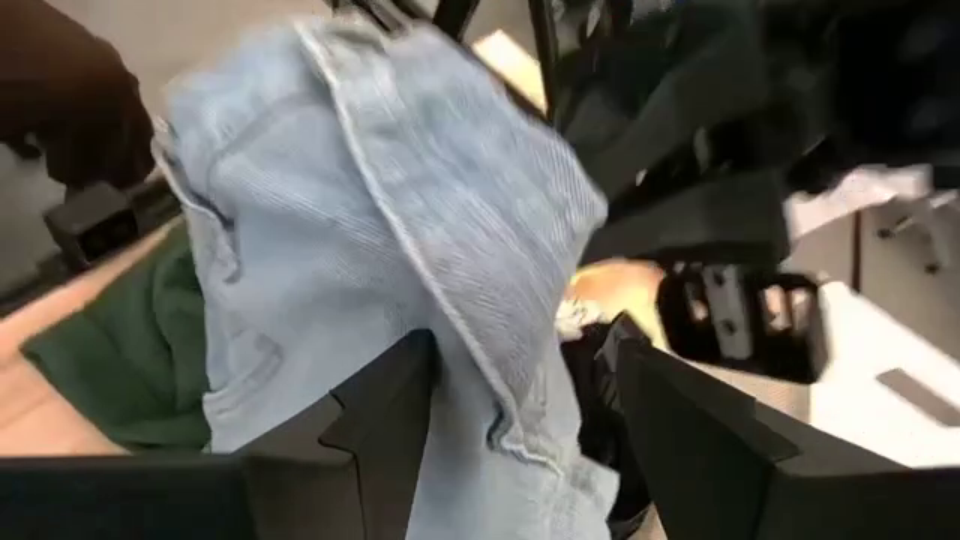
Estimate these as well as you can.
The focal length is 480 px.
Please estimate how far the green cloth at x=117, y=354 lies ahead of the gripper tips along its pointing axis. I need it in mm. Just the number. 186
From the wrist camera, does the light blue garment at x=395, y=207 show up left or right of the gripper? left
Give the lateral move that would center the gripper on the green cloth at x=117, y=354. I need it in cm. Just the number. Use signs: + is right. -25.6
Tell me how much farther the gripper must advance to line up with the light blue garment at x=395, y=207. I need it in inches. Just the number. 0.3
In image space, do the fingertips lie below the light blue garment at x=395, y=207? yes
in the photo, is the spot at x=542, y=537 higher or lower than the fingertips lower
